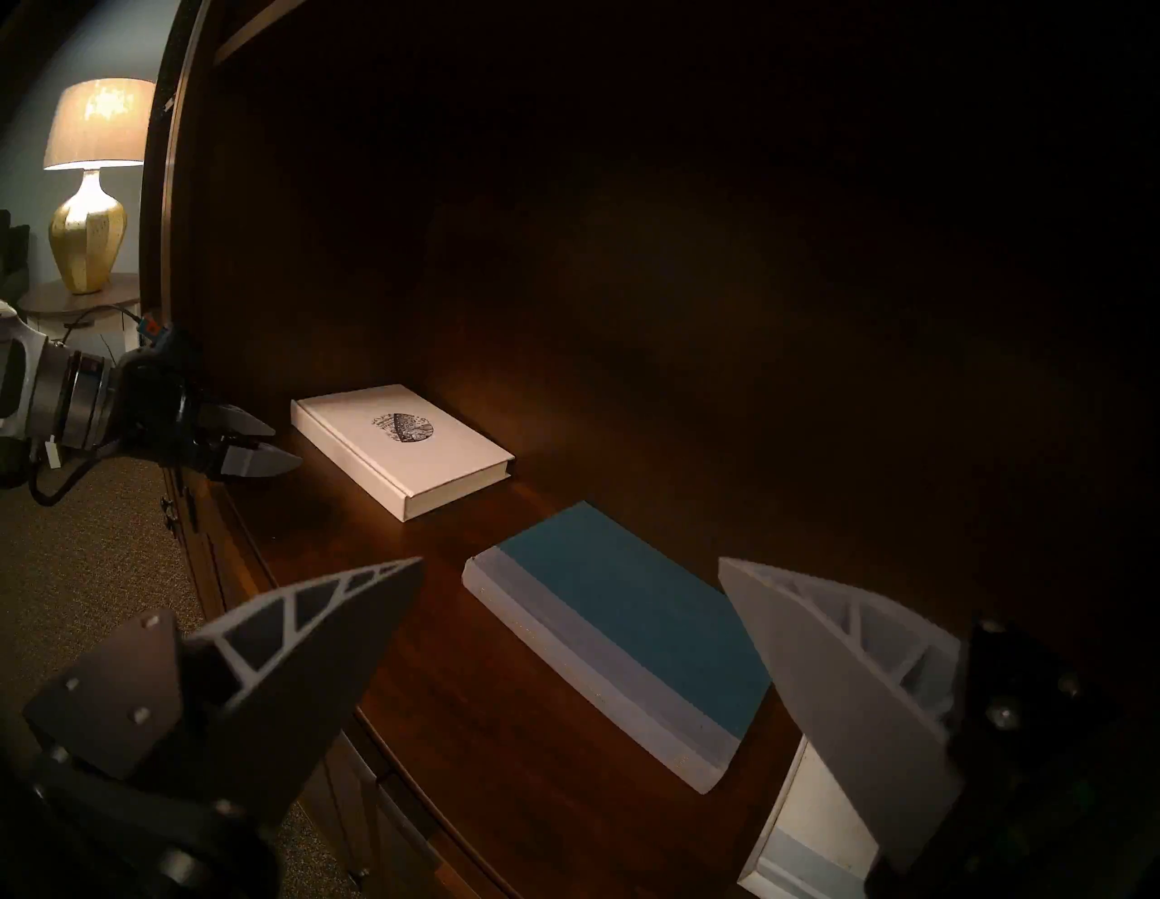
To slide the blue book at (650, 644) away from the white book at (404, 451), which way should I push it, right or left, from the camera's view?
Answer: right
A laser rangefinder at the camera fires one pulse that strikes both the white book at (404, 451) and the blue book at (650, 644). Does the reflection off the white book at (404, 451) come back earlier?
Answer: no
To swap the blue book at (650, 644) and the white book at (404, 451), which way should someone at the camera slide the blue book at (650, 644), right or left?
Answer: left
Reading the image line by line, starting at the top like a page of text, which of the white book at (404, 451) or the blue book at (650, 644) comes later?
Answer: the blue book
